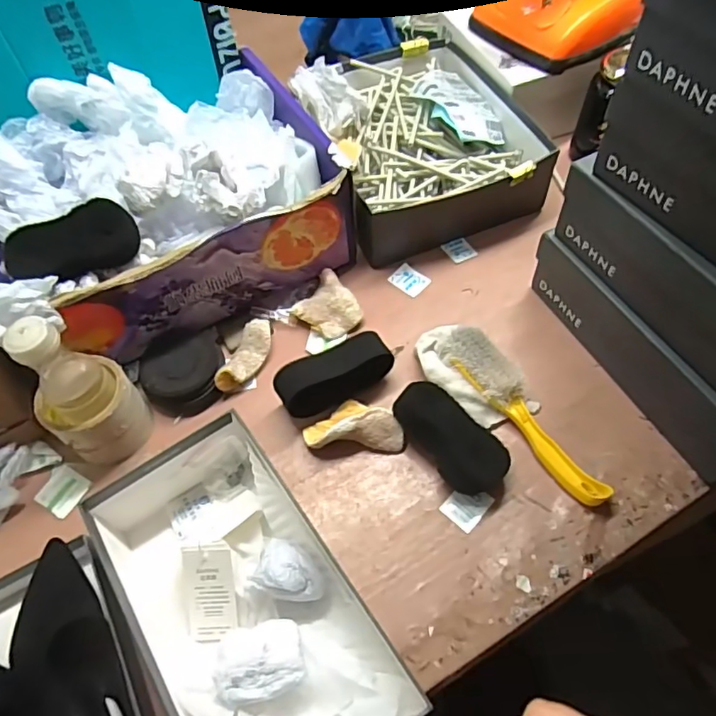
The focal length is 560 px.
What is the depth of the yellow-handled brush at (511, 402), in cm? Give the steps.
Opposite edges: (449, 333), (609, 501)
True size across the line of sight ≈ 24.1 cm
Size in the image = √((609 − 449)² + (501 − 333)²) = 232 px
Depth = focal length × true size ÷ size in the image = 560 × 24.1 ÷ 232 = 58.2 cm
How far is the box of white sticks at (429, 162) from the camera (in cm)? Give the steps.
Opposite edges: (353, 199), (557, 150)
True size across the line of sight ≈ 29.0 cm
Size in the image = √((557 − 353)² + (199 − 150)²) = 210 px
Depth = focal length × true size ÷ size in the image = 560 × 29.0 ÷ 210 = 77.3 cm
